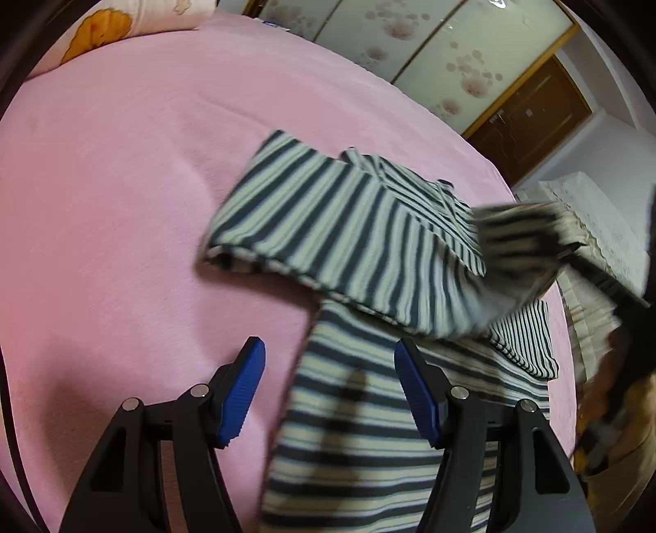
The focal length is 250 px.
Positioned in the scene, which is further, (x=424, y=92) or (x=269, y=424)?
(x=424, y=92)

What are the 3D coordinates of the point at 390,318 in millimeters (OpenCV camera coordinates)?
(41, 26, 156)

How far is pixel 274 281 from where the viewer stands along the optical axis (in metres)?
0.146

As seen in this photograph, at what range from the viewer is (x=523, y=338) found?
0.903 feet

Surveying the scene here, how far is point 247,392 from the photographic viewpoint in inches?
3.45

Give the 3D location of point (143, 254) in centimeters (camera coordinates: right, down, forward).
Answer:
(-10.1, -1.3, 11.3)

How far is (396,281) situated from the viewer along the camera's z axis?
17.5cm

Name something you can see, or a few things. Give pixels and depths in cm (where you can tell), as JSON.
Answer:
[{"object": "small dark-and-white striped shirt", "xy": [349, 229], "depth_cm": 17.8}, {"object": "pink bed", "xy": [122, 204], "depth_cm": 11.6}, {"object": "brown door", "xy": [533, 122]}]

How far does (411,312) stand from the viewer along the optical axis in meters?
0.167

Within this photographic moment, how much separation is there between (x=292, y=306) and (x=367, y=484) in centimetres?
11.3

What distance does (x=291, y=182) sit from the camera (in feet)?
0.581

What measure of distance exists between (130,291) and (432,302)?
20.0 cm

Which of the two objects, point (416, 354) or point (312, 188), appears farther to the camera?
point (312, 188)

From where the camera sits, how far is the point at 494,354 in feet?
0.706

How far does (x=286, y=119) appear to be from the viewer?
25.7cm

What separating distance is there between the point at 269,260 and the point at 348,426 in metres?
0.098

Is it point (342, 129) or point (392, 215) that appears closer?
point (392, 215)

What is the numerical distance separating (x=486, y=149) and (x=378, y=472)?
3009mm
